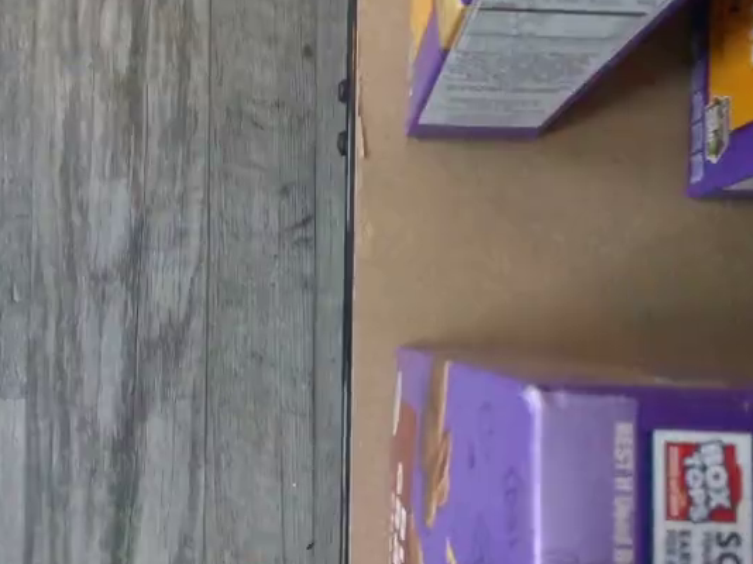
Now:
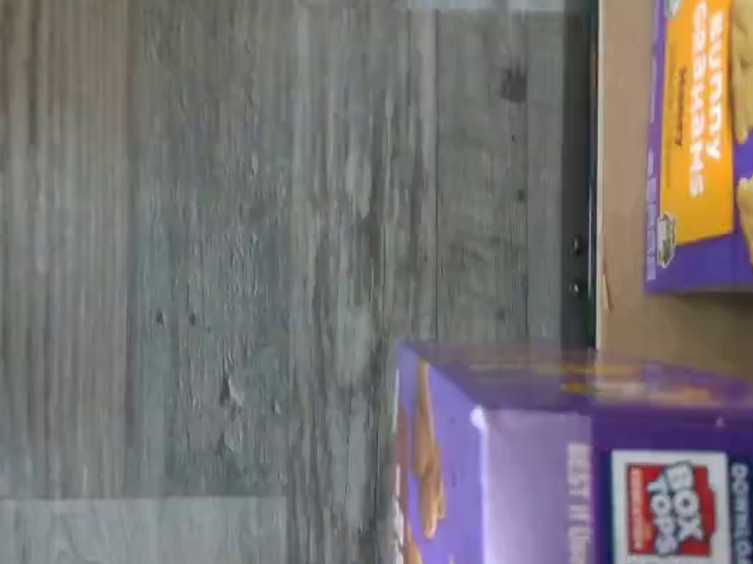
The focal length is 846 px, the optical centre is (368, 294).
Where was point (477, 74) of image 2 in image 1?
out of view
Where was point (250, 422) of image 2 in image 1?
out of view
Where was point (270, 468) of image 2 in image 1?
[7, 365]
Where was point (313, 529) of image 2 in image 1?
[58, 435]
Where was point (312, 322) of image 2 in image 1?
[60, 195]
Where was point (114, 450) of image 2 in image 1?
out of view
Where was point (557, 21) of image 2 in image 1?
out of view
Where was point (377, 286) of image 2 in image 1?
[137, 155]
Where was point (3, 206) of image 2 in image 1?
out of view
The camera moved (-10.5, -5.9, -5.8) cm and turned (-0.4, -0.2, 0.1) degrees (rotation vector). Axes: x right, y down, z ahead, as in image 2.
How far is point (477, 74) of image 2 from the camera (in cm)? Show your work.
In image 1: out of view, so can't triangulate
Depth by eye ~ 43.9 cm
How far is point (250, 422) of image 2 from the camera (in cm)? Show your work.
In image 1: out of view, so can't triangulate
Depth by eye ~ 42.8 cm
